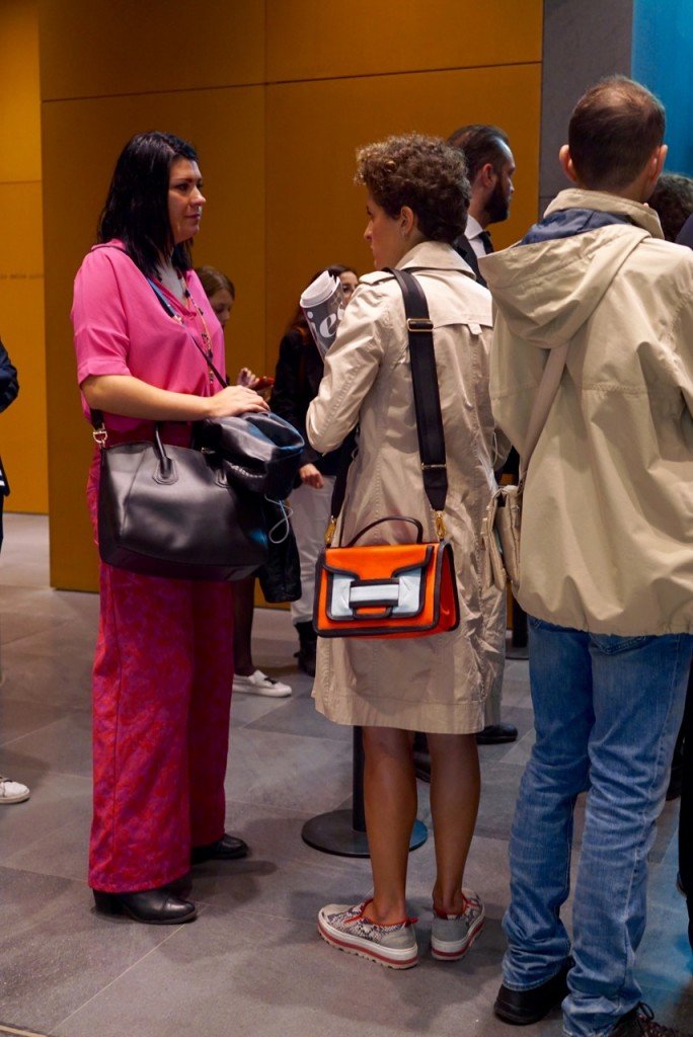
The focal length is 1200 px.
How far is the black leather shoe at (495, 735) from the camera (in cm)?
420.7
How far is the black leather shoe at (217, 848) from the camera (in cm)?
318.0
